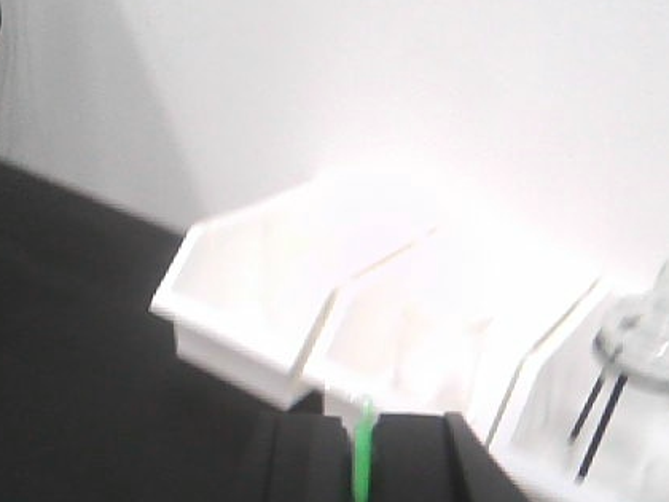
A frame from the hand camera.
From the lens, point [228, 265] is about 72 centimetres away.
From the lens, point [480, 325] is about 63 centimetres away.
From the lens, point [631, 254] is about 68 centimetres away.
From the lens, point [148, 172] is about 98 centimetres away.
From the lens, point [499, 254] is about 74 centimetres away.
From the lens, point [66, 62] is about 100 centimetres away.
